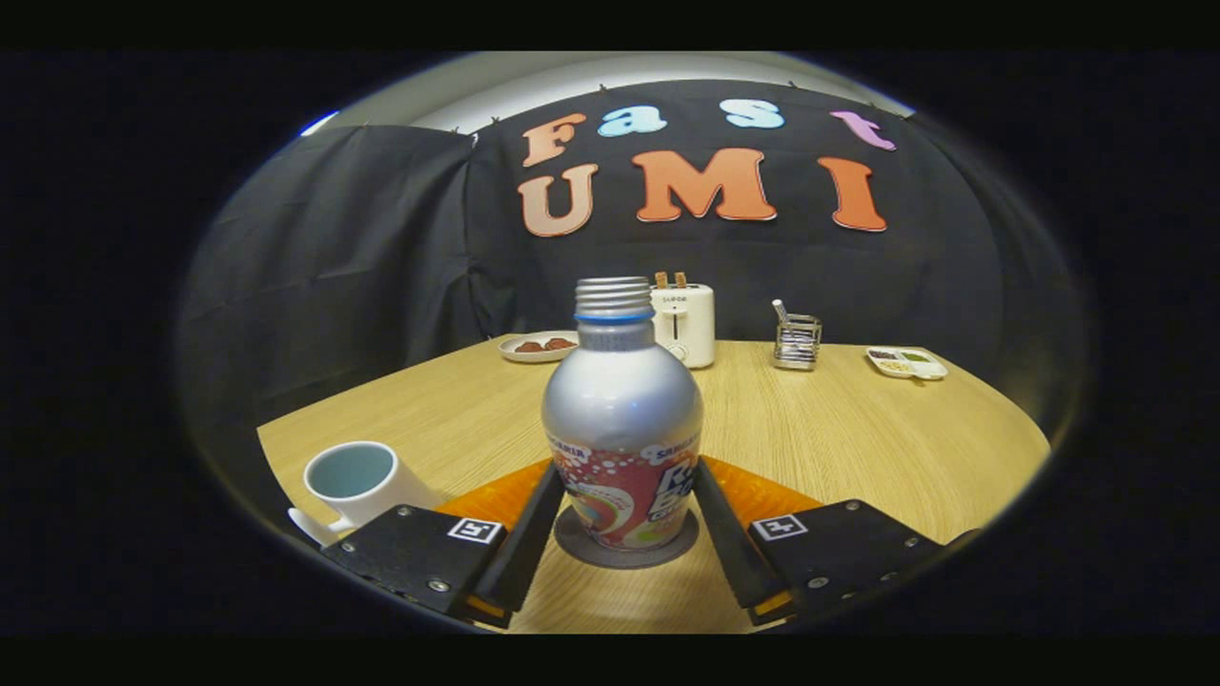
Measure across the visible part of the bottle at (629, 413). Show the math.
Actual size ≈ 6.2 cm
Edge pixels: (542, 413), (701, 413)
Size in pixels = 701 - 542 = 159 px
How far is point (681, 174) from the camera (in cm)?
73.6
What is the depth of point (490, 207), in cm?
101.7
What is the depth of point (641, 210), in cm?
81.7
